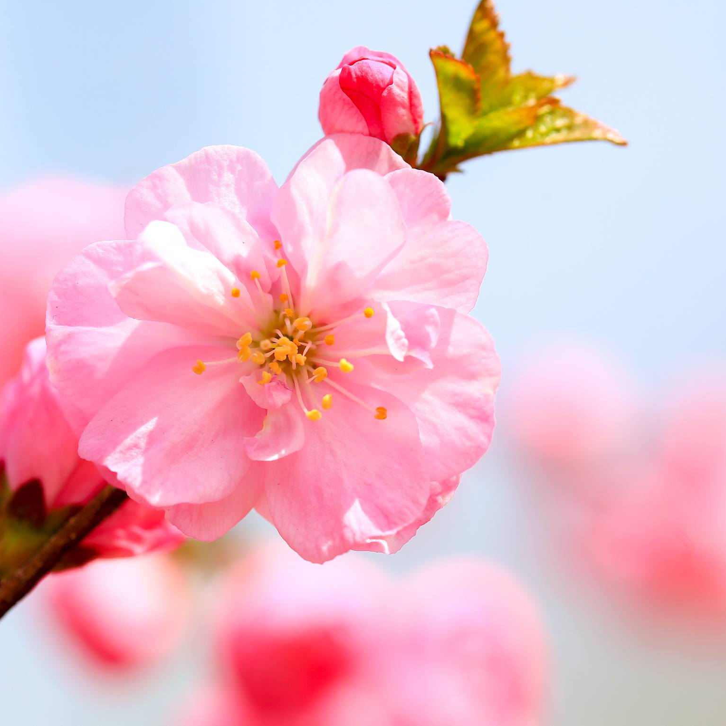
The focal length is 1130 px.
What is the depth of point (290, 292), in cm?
8.7
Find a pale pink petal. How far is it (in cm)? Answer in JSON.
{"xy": [174, 430], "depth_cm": 8.0}
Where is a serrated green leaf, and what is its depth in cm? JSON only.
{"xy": [488, 53], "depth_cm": 9.0}
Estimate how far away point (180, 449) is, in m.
0.079
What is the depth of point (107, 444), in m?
0.077
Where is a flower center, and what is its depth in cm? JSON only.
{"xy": [293, 349], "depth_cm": 8.5}
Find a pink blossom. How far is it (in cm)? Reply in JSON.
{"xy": [281, 347], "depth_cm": 8.5}
